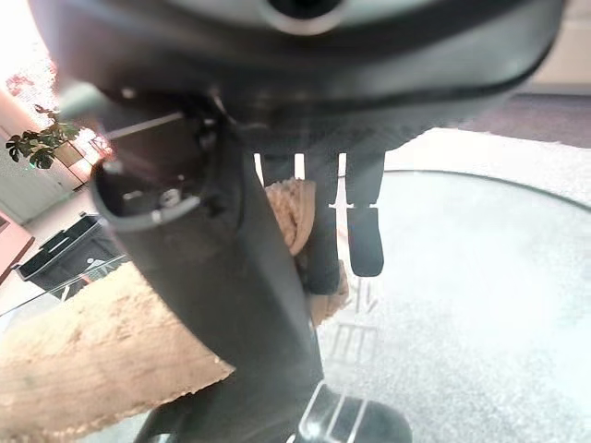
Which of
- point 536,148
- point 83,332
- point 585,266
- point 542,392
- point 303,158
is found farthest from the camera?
point 536,148

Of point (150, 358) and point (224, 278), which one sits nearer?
point (224, 278)

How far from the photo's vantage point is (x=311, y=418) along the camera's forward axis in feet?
0.40

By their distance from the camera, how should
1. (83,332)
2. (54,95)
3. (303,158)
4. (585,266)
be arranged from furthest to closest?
(585,266) > (83,332) > (303,158) > (54,95)

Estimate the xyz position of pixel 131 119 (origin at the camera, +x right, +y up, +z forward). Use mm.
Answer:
(-31, 21, 53)

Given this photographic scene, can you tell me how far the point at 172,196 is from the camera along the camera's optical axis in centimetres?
5.8

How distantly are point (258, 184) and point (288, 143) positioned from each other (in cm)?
1.2

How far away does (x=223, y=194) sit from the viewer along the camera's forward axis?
6.0 centimetres

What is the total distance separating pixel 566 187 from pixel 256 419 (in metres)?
0.74

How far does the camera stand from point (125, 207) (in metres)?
0.06

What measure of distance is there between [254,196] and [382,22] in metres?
0.04

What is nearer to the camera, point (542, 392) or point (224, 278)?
point (224, 278)

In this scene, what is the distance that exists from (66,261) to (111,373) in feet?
2.44

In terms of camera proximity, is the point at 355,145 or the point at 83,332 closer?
the point at 355,145

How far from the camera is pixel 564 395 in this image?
334 millimetres

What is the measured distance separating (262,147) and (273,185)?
28 millimetres

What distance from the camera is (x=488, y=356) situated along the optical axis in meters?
0.41

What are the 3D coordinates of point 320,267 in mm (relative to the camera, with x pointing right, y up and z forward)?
(9, -14, 102)

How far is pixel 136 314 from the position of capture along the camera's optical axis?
114mm

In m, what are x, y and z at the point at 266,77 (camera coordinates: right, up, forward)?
(-0.005, 0.027, 0.050)

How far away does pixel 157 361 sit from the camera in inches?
4.20

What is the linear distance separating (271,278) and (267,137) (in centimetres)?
3.7

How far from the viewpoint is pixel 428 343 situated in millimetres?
459
